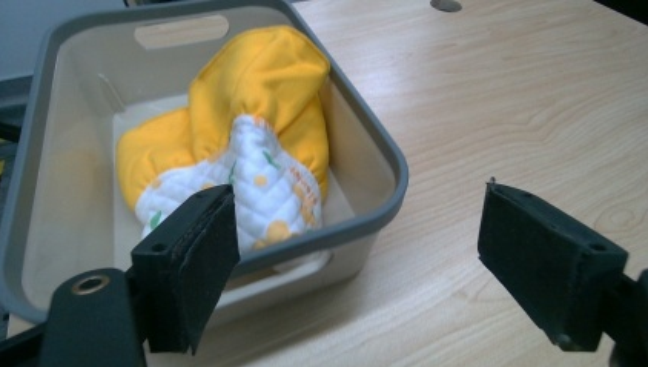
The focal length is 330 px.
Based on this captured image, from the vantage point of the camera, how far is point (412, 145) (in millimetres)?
318

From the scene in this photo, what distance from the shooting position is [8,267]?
5.52 inches

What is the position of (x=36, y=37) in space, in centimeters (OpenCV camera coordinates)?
(-98.3, -49.8, 113.4)

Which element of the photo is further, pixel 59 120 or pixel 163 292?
pixel 59 120

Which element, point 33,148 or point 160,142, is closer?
point 33,148

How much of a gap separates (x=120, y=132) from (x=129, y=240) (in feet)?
0.39

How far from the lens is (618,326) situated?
0.203ft

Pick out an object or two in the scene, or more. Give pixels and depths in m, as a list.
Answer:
- cloth (261, 129): 0.194 m
- bin (383, 146): 0.196 m

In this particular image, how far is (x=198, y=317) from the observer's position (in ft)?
0.24

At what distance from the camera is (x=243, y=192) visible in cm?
17.9

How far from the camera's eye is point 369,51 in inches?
16.63

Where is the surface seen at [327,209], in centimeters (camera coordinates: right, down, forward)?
(0.3, 2.1, 26.4)

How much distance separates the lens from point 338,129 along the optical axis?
249mm

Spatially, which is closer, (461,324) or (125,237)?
(461,324)

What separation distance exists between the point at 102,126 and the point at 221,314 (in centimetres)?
21.2

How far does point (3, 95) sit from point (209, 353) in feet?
4.96

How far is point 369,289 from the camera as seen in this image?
9.00 inches

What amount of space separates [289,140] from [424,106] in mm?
191
